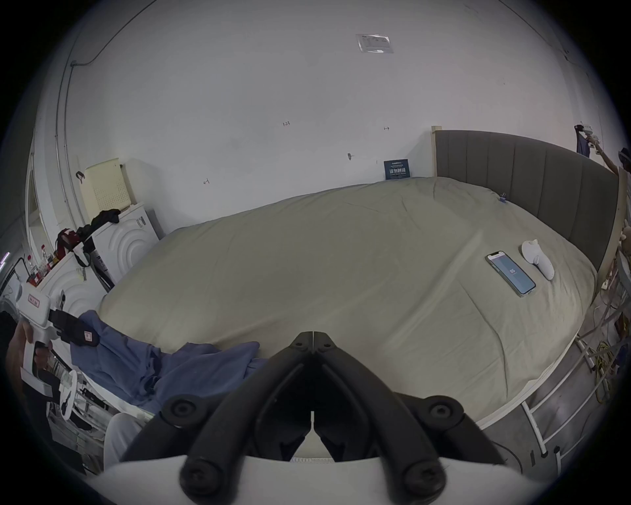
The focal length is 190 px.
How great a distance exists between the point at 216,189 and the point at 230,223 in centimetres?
43.4

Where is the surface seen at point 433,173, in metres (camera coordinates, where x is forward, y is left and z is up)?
(1.068, -0.829, 0.559)

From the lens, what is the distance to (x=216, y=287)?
0.450 metres

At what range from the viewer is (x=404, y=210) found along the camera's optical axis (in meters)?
0.602

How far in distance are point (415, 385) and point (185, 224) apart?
163.6cm

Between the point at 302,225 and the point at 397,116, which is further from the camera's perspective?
the point at 397,116

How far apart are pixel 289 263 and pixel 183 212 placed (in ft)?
4.097

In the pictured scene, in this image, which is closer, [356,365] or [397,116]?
[356,365]

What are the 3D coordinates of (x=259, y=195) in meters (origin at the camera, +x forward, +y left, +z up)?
(1.168, 0.373, 0.381)

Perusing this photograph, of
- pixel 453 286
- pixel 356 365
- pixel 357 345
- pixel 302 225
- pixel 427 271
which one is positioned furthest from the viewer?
pixel 302 225

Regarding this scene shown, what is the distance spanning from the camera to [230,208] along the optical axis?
3.954ft

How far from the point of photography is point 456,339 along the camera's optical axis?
213 millimetres

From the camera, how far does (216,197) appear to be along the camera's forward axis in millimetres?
1158

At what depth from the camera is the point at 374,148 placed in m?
1.024

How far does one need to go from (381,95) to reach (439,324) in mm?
1258

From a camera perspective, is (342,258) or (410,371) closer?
(410,371)

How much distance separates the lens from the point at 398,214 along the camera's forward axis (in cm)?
58.4

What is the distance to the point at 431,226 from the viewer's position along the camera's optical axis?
0.480m

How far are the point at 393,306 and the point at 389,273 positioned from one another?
91 mm

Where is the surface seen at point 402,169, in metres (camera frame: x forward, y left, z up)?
(1.083, -0.581, 0.555)

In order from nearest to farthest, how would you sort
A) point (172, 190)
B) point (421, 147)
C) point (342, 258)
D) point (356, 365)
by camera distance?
point (356, 365), point (342, 258), point (421, 147), point (172, 190)

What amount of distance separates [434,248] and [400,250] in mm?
89

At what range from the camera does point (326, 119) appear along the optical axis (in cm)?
93.4
